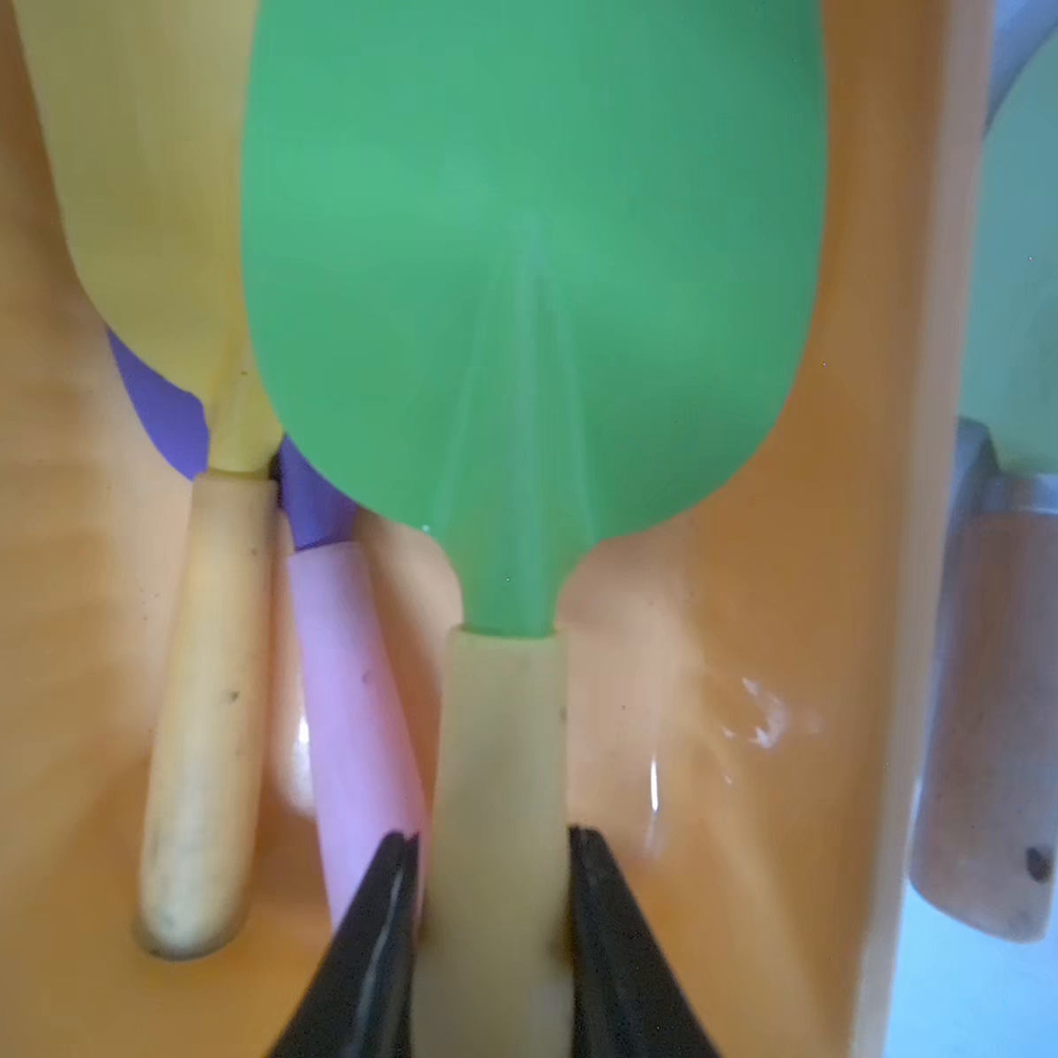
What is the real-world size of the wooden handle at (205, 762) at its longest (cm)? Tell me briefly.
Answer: Along its longest axis, the wooden handle at (205, 762) measures 9.7 cm.
